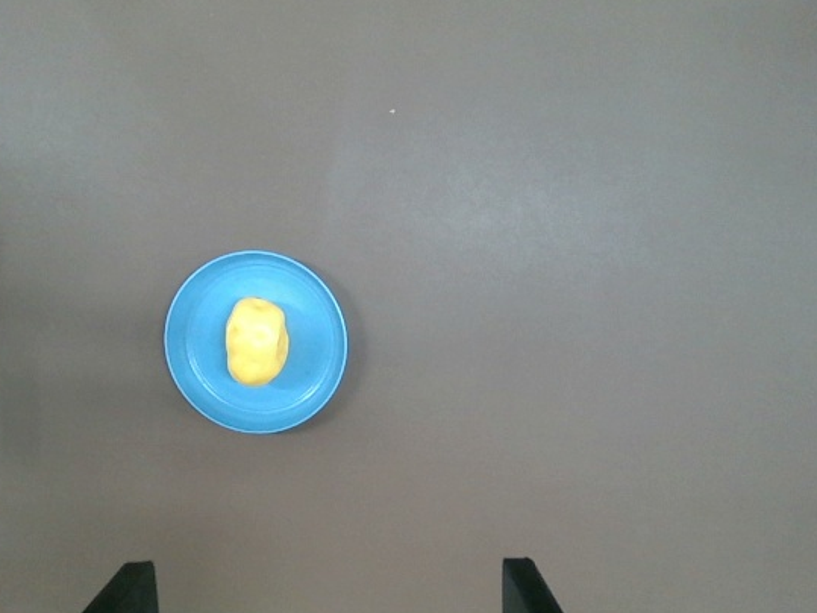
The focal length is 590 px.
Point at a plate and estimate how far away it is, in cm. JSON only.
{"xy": [285, 402], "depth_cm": 65.7}
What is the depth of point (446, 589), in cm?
70.0
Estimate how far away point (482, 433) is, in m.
0.67
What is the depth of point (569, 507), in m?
0.68
